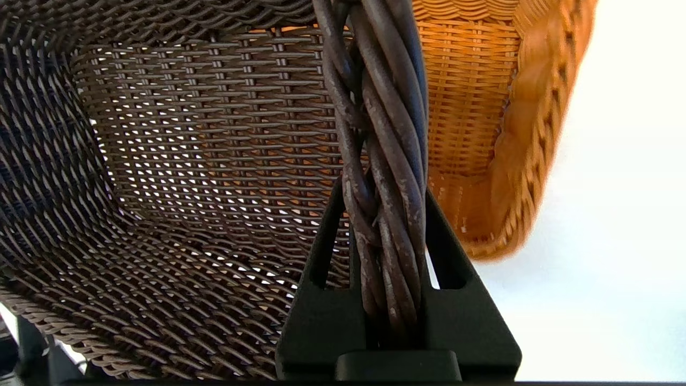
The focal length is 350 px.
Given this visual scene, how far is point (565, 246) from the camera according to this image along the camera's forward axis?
348 mm

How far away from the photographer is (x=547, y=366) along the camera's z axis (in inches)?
15.11

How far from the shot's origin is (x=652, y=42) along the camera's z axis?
280 mm

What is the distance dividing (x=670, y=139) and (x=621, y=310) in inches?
6.54

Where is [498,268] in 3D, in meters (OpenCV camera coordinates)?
(0.174, 0.085, 0.388)

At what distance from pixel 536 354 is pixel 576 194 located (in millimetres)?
188

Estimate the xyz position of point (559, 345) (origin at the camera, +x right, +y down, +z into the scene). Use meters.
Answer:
(0.234, 0.165, 0.372)

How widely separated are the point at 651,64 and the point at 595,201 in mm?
122

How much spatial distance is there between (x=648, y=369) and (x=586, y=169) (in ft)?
0.674

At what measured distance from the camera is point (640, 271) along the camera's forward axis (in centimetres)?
31.9

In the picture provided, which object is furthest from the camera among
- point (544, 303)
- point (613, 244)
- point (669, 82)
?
point (544, 303)

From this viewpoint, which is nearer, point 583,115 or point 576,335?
point 583,115

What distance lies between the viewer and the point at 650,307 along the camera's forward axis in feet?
1.056

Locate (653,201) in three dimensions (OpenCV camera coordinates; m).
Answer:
(0.272, 0.007, 0.302)

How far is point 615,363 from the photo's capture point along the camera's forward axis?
34.8 cm

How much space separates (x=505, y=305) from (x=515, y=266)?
0.049m

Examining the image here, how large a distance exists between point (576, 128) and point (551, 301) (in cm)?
18.1

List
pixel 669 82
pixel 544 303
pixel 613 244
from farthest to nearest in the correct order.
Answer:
pixel 544 303
pixel 613 244
pixel 669 82

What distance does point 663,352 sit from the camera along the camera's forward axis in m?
0.325

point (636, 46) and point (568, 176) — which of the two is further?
point (568, 176)

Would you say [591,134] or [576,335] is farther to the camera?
[576,335]

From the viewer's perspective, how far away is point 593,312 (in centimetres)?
34.8

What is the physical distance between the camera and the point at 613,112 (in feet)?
0.991
